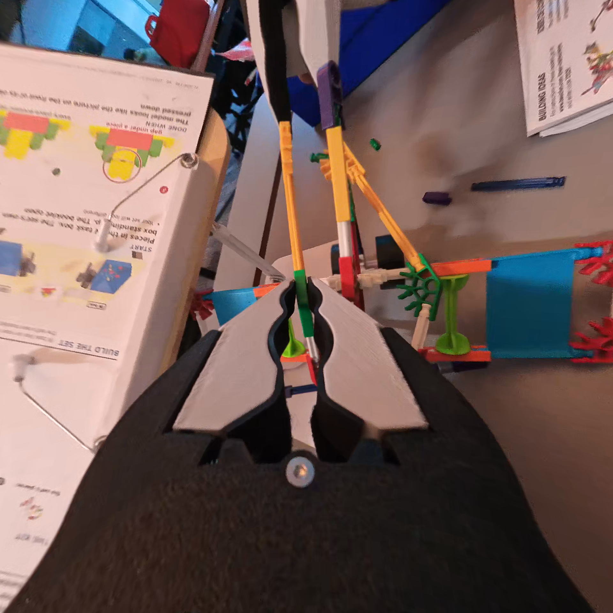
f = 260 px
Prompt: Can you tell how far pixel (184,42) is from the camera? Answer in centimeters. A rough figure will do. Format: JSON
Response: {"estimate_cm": 181}

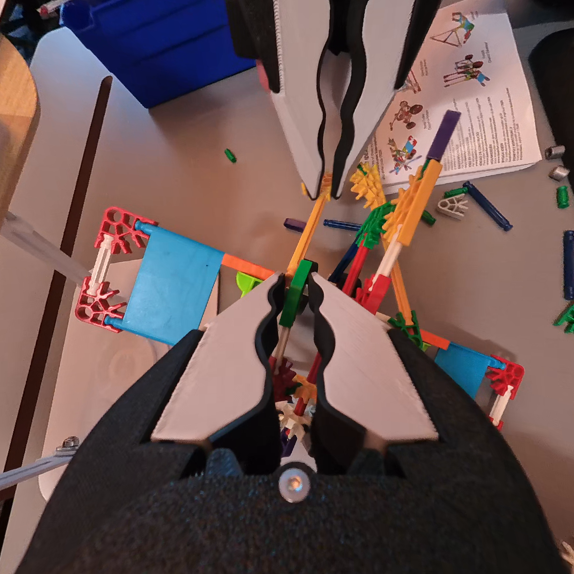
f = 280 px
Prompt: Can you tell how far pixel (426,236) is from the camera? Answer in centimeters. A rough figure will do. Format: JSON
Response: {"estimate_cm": 24}

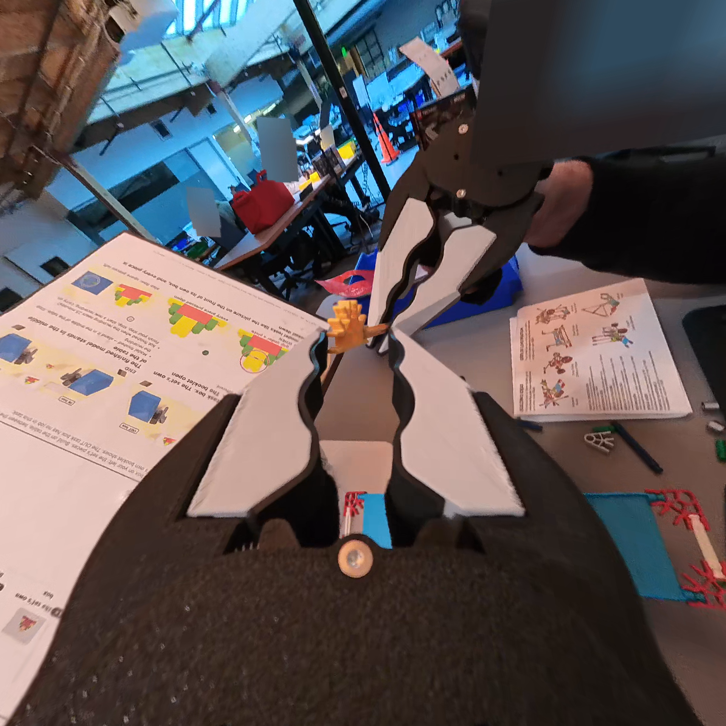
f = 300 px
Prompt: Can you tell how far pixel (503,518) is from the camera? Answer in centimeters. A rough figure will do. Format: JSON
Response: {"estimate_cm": 6}

